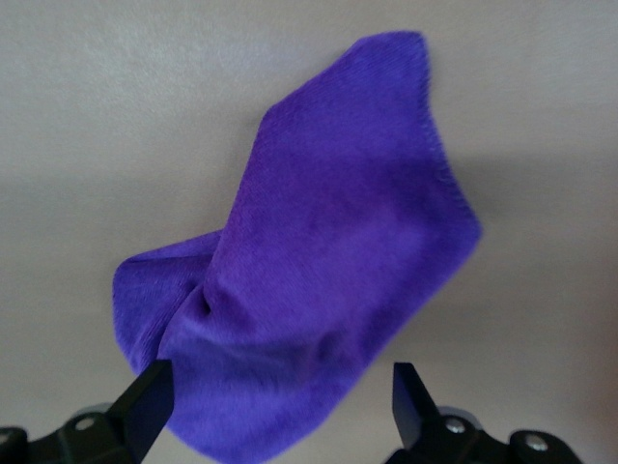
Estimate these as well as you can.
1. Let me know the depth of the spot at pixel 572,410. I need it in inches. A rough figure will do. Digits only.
9
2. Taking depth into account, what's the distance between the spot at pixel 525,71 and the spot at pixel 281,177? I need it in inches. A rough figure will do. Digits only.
5
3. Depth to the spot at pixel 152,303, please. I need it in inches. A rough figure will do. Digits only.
7
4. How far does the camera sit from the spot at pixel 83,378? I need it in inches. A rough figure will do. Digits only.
9
